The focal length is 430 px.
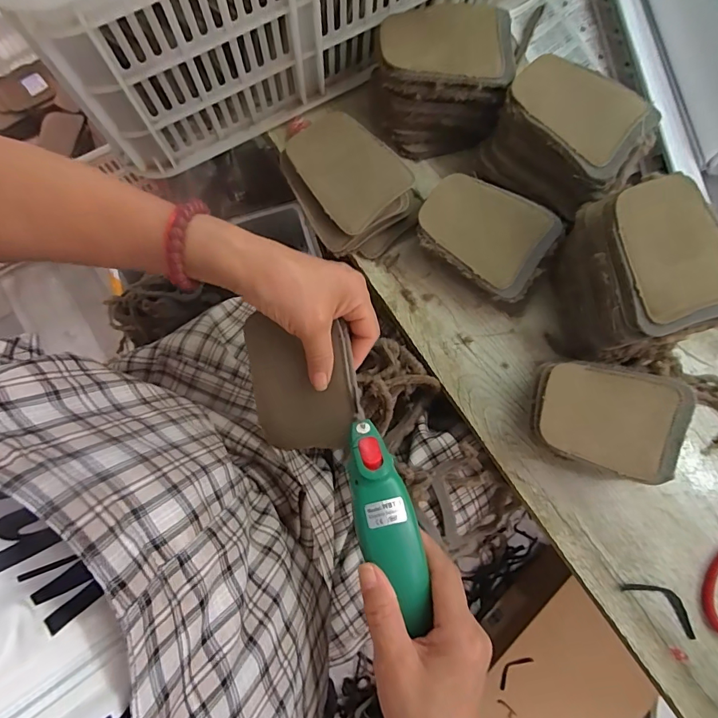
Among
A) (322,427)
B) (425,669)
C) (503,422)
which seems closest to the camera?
(425,669)

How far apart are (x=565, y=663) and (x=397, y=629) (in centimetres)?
72.9

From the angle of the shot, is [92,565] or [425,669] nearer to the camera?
[92,565]

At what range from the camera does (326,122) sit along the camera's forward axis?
43.9cm

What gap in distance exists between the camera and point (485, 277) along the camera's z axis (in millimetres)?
423

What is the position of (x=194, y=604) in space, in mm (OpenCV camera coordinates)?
(-78, 117, 201)

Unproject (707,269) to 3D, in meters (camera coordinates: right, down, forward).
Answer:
(0.288, -0.073, 0.353)

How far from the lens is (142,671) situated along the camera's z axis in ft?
0.550

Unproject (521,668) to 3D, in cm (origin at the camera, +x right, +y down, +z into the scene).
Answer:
(30.2, 57.4, 77.5)

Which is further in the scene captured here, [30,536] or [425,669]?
[425,669]

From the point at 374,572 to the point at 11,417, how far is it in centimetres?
20.9

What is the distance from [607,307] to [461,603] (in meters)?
0.270

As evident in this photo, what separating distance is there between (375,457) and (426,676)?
0.126 m

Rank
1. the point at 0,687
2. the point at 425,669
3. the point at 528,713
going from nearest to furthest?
the point at 0,687
the point at 425,669
the point at 528,713

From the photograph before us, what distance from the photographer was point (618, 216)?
35.7 centimetres

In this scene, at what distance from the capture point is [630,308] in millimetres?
356

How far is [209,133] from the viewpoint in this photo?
469 millimetres

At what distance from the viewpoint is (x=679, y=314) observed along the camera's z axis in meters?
0.349

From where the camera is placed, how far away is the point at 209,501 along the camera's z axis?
0.245 meters

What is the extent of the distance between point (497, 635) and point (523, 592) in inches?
3.78

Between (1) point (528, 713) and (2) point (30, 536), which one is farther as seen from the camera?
(1) point (528, 713)

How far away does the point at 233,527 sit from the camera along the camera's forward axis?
256 mm

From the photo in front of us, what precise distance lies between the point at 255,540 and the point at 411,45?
0.457 metres
